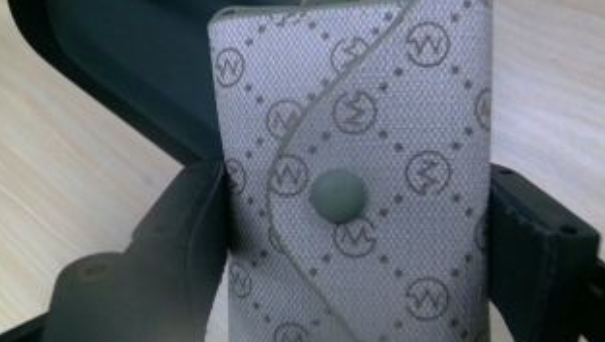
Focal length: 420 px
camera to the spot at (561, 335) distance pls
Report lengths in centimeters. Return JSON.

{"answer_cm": 7.1}

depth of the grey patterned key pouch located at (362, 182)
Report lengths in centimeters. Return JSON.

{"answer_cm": 7.9}

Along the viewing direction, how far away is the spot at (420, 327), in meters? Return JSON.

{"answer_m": 0.082}

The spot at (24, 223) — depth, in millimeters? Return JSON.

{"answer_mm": 282}

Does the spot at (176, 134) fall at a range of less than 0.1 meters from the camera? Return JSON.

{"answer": false}

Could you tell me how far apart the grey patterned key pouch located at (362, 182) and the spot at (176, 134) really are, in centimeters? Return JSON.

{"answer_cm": 19.1}

